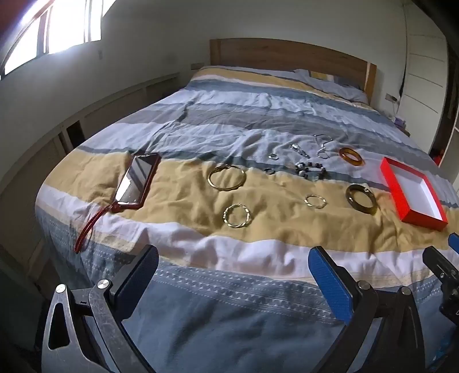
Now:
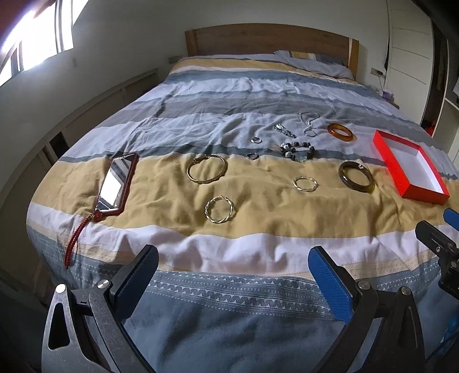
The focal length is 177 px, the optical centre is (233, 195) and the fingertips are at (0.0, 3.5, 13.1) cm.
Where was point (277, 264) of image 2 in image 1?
[286, 267]
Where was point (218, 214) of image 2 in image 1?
[235, 220]
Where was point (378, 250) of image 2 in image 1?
[375, 265]
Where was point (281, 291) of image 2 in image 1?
[287, 293]
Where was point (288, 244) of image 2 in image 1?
[296, 251]
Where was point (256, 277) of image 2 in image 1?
[267, 279]
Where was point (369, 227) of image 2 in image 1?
[368, 245]
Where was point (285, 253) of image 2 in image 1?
[293, 259]
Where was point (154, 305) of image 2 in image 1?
[170, 296]
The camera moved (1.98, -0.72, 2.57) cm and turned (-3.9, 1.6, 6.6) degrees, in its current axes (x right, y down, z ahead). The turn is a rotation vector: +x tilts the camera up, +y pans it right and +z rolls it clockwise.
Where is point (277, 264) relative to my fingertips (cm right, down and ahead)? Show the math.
Same point in image 1: (286, 267)
Lens distortion: too large to triangulate
Depth ≈ 18.3 cm
Right of the camera ≈ 4.9 cm
Down from the camera ≈ 7.6 cm
Offset = (right, down, depth) - fingertips = (4.9, 7.6, 18.3) - (0.0, 3.5, 13.1) = (4.9, 4.1, 5.2) cm
Between the fingers? no
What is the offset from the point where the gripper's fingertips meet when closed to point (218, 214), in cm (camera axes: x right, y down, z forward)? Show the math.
Same point in image 1: (235, 220)
Lens distortion: small
Corrected for the turn = (235, 220) rotated by (3.9, -1.6, -6.6) degrees = (232, 208)
Parallax in x = 232 - 218 = 14 px
Pixels from centre = 232 - 233 = -1 px
Depth = (focal length · move right - pixels from centre · move ahead) / parallax = (177 · 1.98 - (-1) · 2.57) / 14 = (350.46 - (-2.57)) / 14 = 353.03 / 14 = 25.2 cm
Right of the camera = (x - centre x) · depth / focal length = (218 - 233) · 25.2 / 177 = -2.1 cm
Down from the camera = (y - centre y) · depth / focal length = (214 - 195) · 25.2 / 177 = 2.7 cm
Offset = (right, down, depth) - fingertips = (-2.1, 2.7, 25.2) - (0.0, 3.5, 13.1) = (-2.1, -0.8, 12.1) cm
Between the fingers? no
